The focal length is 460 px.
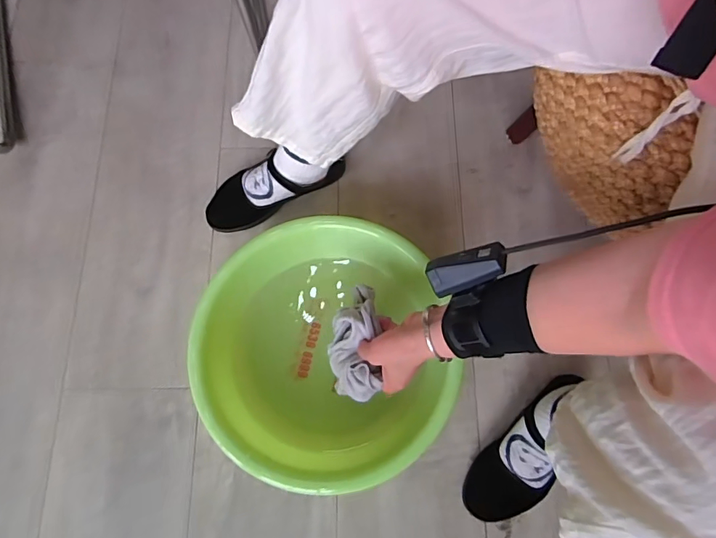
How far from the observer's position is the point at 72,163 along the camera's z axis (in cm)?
78.4

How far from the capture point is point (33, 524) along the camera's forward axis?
0.608 m

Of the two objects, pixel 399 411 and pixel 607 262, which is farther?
pixel 399 411

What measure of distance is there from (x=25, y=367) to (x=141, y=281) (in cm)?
19.8

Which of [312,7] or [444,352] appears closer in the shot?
[312,7]

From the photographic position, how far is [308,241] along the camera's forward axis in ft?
2.117

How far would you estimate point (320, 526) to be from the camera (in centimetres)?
62.2

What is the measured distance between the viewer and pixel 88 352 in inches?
26.98

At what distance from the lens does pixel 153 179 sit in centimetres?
77.2

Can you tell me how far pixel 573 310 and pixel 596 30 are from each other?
0.232m

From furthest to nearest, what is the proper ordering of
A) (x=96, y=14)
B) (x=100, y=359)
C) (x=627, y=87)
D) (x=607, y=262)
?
1. (x=96, y=14)
2. (x=100, y=359)
3. (x=627, y=87)
4. (x=607, y=262)

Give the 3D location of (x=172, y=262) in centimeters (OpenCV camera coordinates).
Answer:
(-29.3, -1.1, 72.7)

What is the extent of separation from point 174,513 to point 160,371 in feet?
0.629

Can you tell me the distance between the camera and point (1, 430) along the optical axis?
25.41 inches

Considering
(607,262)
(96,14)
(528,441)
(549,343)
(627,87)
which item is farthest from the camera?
(96,14)

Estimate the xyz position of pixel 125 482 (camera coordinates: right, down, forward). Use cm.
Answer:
(-31.8, 29.1, 62.9)

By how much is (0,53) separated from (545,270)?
1.008 metres

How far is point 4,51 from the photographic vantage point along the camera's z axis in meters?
0.842

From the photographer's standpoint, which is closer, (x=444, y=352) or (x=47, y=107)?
(x=444, y=352)

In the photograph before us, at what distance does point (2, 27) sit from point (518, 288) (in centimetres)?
102.8

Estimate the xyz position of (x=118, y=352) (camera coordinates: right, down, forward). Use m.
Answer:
(-0.358, 0.124, 0.686)

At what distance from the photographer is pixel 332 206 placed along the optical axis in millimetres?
746

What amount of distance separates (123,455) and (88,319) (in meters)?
0.209
